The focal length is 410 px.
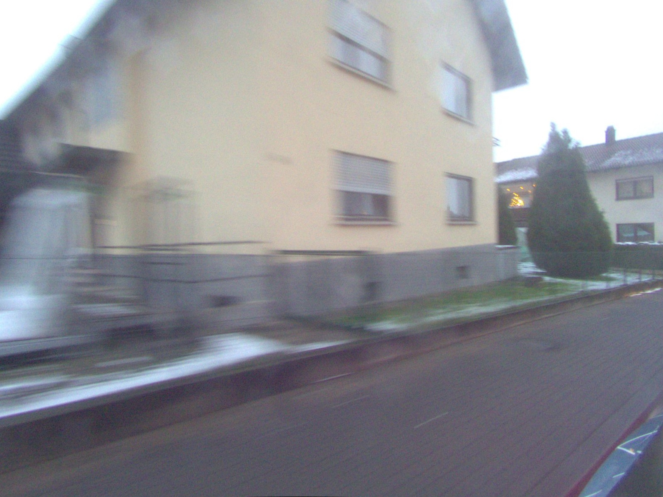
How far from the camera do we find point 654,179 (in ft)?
88.2

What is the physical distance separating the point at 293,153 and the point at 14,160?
13.9m

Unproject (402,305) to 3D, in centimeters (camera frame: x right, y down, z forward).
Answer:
(132, 104, 789)

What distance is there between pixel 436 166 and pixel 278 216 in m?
5.57

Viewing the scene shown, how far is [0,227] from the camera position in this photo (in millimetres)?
17175

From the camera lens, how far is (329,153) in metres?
7.37

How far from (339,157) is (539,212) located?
11769 mm

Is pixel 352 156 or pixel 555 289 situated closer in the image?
pixel 352 156

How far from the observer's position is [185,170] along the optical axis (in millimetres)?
7704

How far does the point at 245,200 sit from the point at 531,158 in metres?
36.1

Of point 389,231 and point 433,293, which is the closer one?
point 389,231

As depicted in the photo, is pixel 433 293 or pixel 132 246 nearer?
pixel 132 246

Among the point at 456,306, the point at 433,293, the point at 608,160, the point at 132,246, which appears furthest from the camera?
the point at 608,160

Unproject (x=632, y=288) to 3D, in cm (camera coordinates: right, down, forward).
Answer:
(876, 110, 1276)

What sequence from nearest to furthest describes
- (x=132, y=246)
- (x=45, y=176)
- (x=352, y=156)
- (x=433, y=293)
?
(x=352, y=156), (x=132, y=246), (x=433, y=293), (x=45, y=176)

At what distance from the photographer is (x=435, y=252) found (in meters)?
10.5

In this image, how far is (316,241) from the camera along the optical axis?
23.3 ft

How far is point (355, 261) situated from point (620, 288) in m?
8.51

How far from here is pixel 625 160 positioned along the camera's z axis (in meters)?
27.5

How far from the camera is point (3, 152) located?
14.5m

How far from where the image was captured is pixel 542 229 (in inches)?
641

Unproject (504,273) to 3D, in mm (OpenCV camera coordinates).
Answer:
(5713, 794, 14179)

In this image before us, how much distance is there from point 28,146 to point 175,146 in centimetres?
1172
